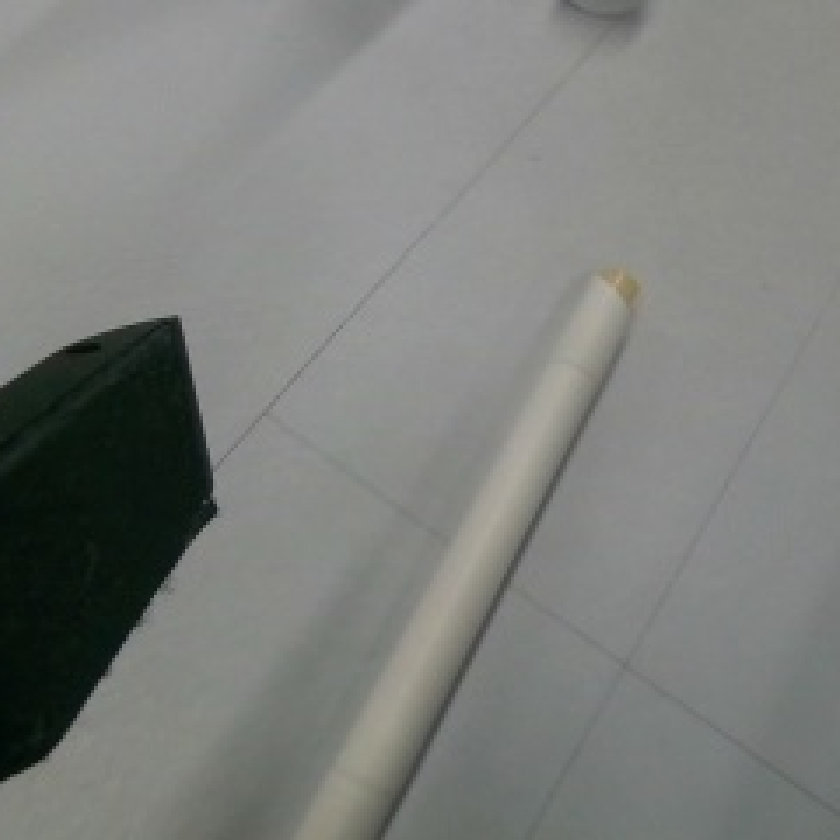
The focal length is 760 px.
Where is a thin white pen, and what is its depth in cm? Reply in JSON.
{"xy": [488, 554], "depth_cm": 14.8}
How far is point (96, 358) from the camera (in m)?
0.075
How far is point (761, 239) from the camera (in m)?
0.195
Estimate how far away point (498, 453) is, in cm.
15.7
